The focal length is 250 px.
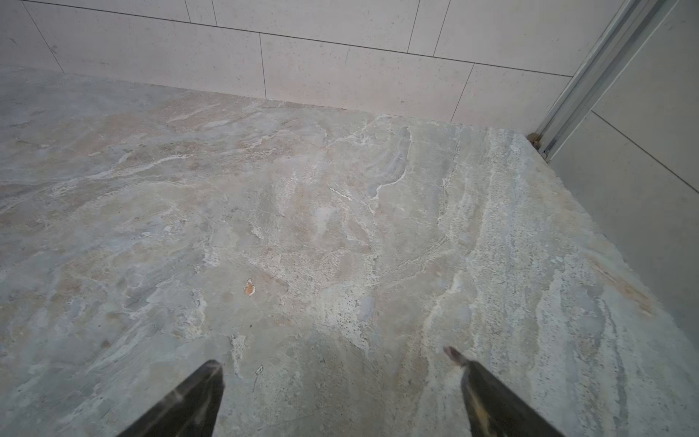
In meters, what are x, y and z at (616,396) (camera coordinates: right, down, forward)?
(0.183, 0.097, 0.159)

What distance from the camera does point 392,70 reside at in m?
0.364

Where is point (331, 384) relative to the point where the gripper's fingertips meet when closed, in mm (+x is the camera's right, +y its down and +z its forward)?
(-2, 34, 54)

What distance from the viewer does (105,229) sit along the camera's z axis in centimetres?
20.3

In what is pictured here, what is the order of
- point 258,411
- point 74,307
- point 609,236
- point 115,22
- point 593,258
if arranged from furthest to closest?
point 115,22, point 609,236, point 593,258, point 74,307, point 258,411

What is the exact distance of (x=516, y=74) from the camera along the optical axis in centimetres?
35.1

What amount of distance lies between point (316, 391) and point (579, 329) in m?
0.201

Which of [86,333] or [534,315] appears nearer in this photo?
[86,333]

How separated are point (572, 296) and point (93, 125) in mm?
525

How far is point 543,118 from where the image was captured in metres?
0.386

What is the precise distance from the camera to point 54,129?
0.283 meters

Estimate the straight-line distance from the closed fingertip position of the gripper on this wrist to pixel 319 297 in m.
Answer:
0.089

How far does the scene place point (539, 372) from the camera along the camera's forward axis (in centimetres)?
16.4

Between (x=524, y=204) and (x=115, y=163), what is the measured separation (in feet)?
1.449

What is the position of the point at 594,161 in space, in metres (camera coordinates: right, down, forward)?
(0.353, -0.095, 0.336)

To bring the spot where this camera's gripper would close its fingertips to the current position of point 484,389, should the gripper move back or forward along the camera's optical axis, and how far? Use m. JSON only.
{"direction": "back", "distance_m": 0.017}

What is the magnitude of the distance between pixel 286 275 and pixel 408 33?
347mm

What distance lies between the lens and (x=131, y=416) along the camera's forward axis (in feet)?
0.428

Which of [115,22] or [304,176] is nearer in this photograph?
[304,176]

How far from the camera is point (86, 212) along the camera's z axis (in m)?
0.212

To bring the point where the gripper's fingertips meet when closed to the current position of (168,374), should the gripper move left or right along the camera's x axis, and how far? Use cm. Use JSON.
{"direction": "left", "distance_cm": 9.8}

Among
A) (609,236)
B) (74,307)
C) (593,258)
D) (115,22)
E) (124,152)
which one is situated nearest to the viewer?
(74,307)

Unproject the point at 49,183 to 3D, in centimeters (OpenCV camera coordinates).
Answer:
(-26.9, -4.7, 23.0)

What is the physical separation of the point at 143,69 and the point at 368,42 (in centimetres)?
35.4

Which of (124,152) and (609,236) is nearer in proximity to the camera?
(124,152)

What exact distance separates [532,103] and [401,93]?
199 millimetres

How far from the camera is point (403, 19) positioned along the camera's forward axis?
12.73 inches
